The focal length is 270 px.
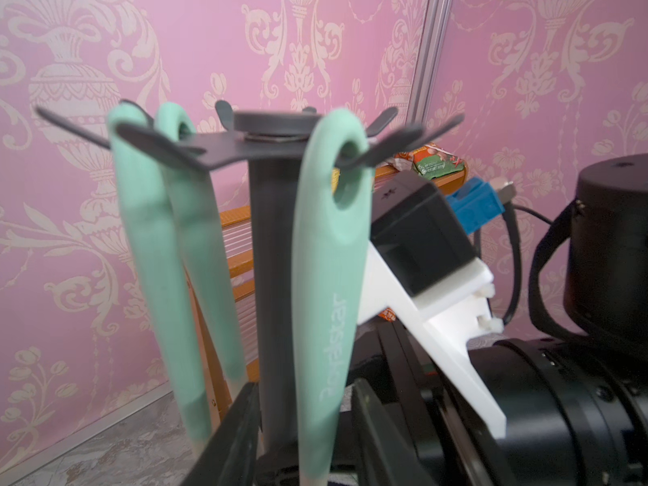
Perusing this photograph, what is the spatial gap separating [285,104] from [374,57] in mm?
211

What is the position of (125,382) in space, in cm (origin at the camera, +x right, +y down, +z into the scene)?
(-30.9, 20.4, 40.6)

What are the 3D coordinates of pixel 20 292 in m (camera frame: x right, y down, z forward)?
(-0.338, 0.051, 0.281)

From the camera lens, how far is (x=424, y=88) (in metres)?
0.602

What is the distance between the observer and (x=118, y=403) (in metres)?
0.410

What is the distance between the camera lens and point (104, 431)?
1.219ft

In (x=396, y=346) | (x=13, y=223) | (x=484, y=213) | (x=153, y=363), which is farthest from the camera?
(x=153, y=363)

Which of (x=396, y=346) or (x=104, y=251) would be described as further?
(x=104, y=251)

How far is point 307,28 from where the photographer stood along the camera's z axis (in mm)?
394

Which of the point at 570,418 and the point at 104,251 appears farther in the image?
the point at 104,251

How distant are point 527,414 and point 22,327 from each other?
18.35 inches

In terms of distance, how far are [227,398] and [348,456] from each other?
0.611ft

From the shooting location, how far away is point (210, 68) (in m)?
0.328

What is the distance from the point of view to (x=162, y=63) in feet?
0.963

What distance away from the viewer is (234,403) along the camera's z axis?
0.262ft

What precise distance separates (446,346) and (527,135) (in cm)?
57.5

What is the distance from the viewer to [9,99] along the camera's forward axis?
0.747ft

